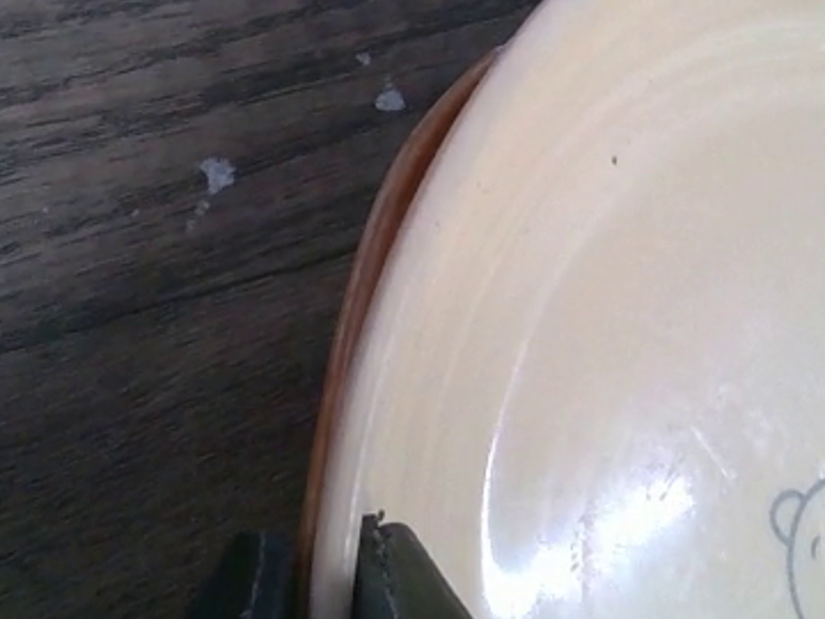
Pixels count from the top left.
Q1. How far away does the plate at (x=690, y=390) sit from the point where this was shot (inches)? Round it.
A1. 5 inches

Q2. Whether the plate at (x=690, y=390) is to the gripper's right. Yes or no?
A2. yes

